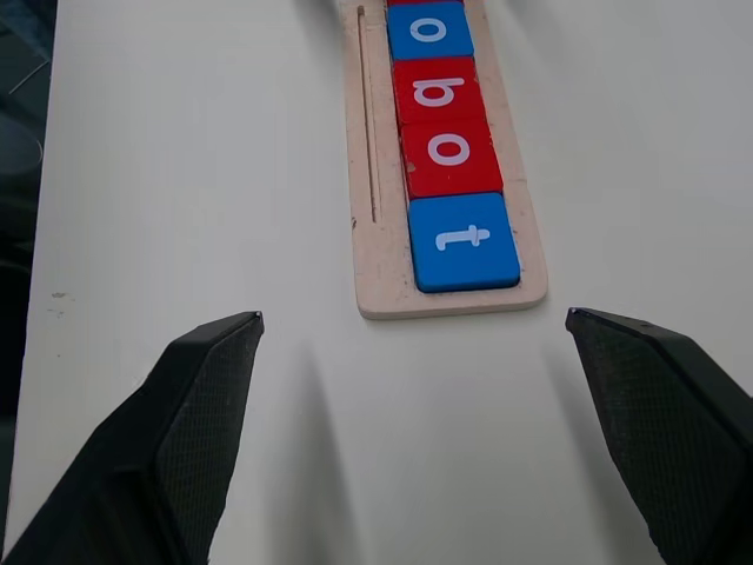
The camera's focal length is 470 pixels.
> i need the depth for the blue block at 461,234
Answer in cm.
14.4 cm
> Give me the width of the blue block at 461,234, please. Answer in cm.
3.1 cm
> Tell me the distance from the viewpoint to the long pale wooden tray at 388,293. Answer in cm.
14.6 cm
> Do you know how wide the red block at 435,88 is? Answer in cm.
3.0 cm
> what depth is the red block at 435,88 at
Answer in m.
0.166 m
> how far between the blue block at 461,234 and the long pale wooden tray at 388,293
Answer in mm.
29 mm
